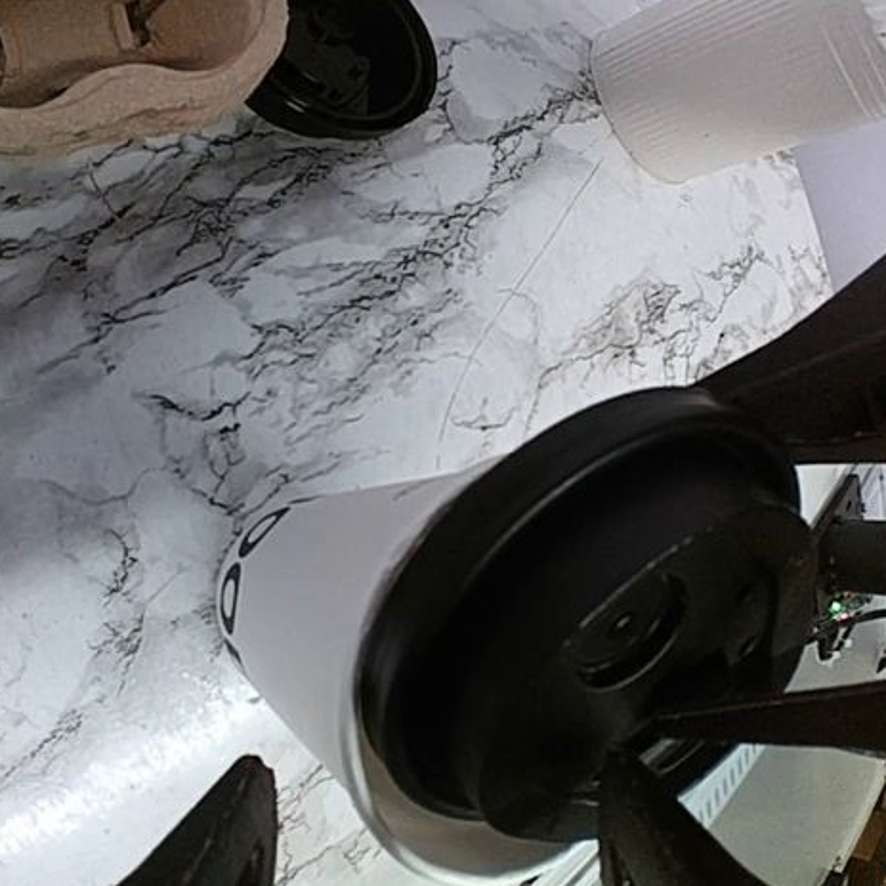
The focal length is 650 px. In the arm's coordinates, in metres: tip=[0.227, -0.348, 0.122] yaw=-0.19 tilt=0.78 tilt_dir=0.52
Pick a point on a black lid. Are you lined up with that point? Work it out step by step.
Black lid: at (352, 75)
Spot straight below the gripper: (435, 786)
Gap right in the image: about 0.045 m, ignoring height (the point only appears left of the landing spot because of the viewpoint)
Gap up in the image: about 0.201 m
Image right, in the arm's axes = (cos(yaw), sin(yaw)) = (cos(-0.19), sin(-0.19)) = (0.982, -0.189)
Image up, in the arm's axes = (-sin(yaw), cos(yaw)) = (0.189, 0.982)
Move = gap right * image right + gap up * image up = 0.045 * (0.982, -0.189) + 0.201 * (0.189, 0.982) = (0.082, 0.189) m
New position = tip + move = (0.227, -0.348) + (0.082, 0.189) = (0.309, -0.159) m
Distance to move = sqrt(0.082^2 + 0.189^2) = 0.206 m
Lined up (within 0.02 m)? 0.206 >= 0.02, so no
